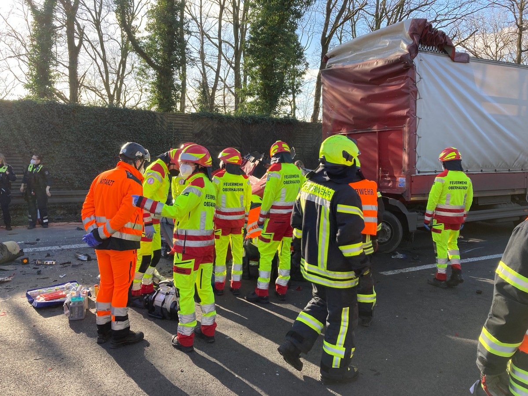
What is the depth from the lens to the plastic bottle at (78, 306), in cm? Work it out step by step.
Opposite edges: (78, 296), (78, 320)
Real span across the view: about 27.7 cm
Apparent span = 320 - 296 = 24 px
Focal length: about 350 px
Distance from the camera = focal length * real span / apparent span = 350 * 27.7 / 24 = 404.0 cm
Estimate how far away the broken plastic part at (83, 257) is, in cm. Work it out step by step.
Opposite edges: (74, 255), (91, 259)
Real span across the view: about 33.3 cm
Apparent span = sqrt((91 - 74)^2 + (259 - 255)^2) = 17 px
Distance from the camera = focal length * real span / apparent span = 350 * 33.3 / 17 = 685.6 cm
